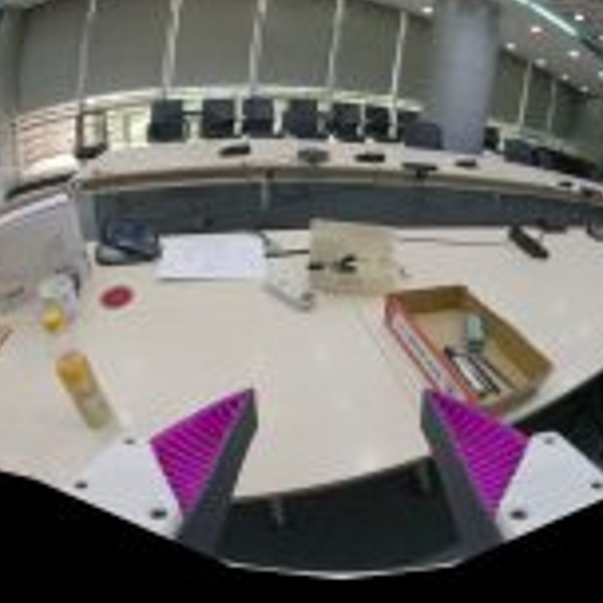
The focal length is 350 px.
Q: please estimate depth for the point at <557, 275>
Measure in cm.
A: I'd estimate 102.0 centimetres.
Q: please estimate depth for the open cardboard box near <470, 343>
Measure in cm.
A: I'd estimate 69.7 centimetres.
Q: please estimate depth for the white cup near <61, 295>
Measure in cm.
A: I'd estimate 64.2 centimetres.
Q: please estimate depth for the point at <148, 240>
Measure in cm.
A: I'd estimate 95.7 centimetres.
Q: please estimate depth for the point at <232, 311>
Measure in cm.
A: I'd estimate 78.5 centimetres.
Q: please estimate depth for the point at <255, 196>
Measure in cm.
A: I'd estimate 227.3 centimetres.
